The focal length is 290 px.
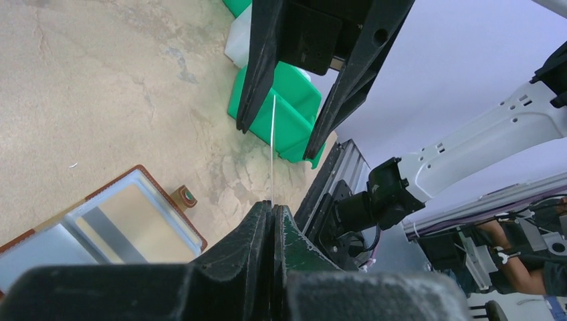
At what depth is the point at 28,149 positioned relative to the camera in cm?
21.1

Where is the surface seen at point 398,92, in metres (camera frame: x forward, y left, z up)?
(0.681, -0.263, 0.164)

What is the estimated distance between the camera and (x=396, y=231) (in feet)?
2.399

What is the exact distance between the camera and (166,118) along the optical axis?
326mm

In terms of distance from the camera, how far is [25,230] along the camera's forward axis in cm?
19.1

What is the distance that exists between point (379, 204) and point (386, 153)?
0.343m

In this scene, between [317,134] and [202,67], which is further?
[202,67]

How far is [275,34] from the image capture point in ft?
0.595

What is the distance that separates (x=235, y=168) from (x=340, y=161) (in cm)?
34.4

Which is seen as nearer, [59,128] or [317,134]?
[317,134]

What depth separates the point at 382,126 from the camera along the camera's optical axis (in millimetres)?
729

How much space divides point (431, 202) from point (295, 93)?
50.6 cm

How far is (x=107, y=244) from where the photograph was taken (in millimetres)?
212

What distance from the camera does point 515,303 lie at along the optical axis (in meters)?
2.311

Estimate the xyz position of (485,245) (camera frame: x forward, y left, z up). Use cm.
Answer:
(131.4, -91.4, -38.3)

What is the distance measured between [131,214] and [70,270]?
22.7cm

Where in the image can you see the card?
(272, 147)

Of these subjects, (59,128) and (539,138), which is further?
(539,138)
